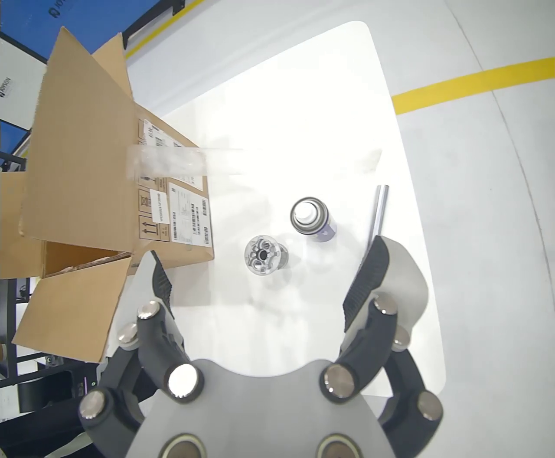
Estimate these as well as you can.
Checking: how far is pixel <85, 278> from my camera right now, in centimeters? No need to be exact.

I'd estimate 28 cm.

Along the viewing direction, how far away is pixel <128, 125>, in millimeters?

Close to 280 mm.

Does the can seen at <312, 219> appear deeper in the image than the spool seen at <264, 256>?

no

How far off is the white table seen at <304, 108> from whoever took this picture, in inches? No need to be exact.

14 in from the camera.

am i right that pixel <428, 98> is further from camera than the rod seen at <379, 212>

yes

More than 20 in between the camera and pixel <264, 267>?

no

